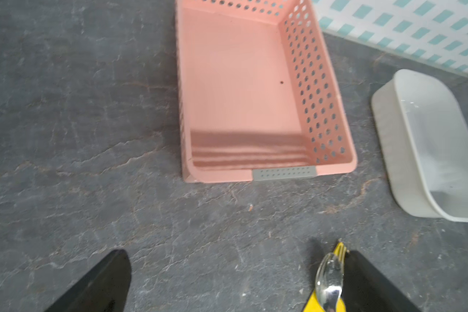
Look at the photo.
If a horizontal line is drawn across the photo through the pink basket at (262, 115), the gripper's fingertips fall below it.
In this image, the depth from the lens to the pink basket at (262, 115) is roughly 0.374 m.
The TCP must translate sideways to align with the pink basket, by 0.047 m right.
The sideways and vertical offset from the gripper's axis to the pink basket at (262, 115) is 0.047 m right and 0.065 m down.
